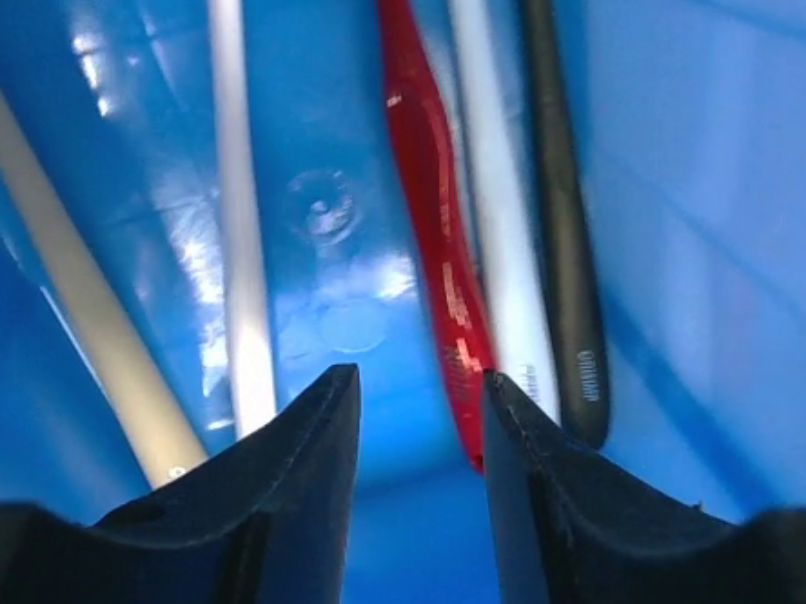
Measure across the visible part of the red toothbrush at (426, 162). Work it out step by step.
Physical size ≈ 1.2 cm
Edge pixels: (398, 168), (453, 157)
Size in pixels = √((453 - 398)² + (168 - 157)²) = 56 px
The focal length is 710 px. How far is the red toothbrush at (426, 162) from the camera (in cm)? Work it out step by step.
Distance = focal length · physical size / size in pixels = 710 · 1.2 / 56 = 15.2 cm
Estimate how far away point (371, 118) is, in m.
0.147
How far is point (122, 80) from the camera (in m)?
0.133
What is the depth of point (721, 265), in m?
0.117
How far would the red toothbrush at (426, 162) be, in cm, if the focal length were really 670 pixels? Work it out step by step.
Distance = focal length · physical size / size in pixels = 670 · 1.2 / 56 = 14.4 cm
